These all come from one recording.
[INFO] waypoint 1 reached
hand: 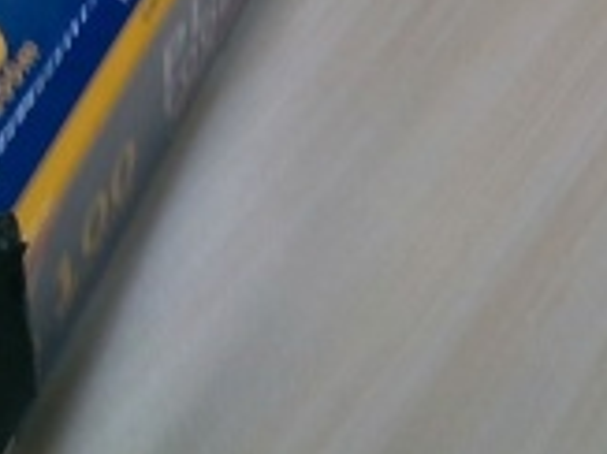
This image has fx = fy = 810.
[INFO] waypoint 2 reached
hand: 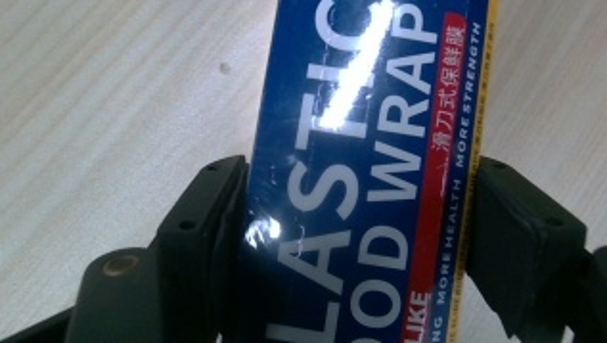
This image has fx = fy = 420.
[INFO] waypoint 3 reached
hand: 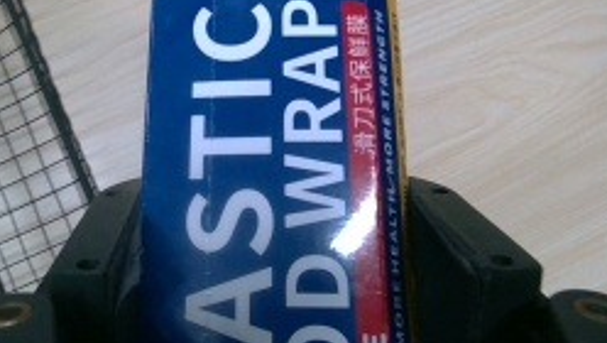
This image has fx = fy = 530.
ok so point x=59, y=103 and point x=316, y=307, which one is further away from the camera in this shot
Point x=59, y=103

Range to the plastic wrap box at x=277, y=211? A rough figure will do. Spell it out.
Nine centimetres

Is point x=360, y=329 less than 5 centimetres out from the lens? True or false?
False

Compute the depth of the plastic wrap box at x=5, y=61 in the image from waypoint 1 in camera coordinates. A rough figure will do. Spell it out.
Fourteen centimetres

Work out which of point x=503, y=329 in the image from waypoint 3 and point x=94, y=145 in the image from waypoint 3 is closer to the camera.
Point x=503, y=329 in the image from waypoint 3

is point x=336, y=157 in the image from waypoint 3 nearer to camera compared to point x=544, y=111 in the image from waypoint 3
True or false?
True

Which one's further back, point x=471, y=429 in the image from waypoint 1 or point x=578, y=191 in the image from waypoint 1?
Point x=578, y=191 in the image from waypoint 1

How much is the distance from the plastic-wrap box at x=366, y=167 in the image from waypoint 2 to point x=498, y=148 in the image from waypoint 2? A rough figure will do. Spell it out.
Nine centimetres

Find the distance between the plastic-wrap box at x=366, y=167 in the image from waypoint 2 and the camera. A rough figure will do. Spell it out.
Eight centimetres

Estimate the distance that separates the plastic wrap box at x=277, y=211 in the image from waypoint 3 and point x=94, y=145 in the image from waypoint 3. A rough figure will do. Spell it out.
Twenty-five centimetres

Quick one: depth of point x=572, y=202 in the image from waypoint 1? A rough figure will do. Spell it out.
Twenty-one centimetres

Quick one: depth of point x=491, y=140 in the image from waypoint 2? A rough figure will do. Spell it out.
Fourteen centimetres

